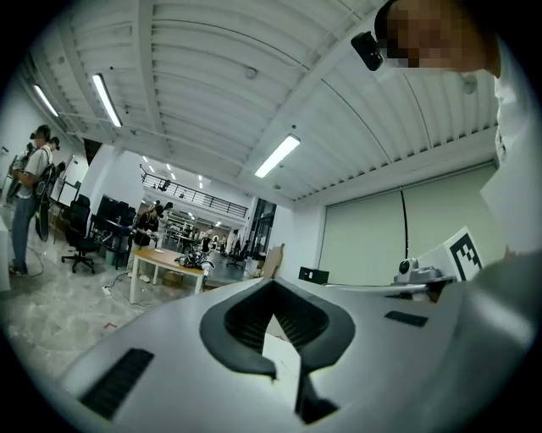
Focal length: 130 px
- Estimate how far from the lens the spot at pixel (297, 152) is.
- Depth: 2.08 m.
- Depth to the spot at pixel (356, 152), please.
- Approximately 1.72 m.
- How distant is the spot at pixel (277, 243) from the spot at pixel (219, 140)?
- My estimate is 3.47 m.
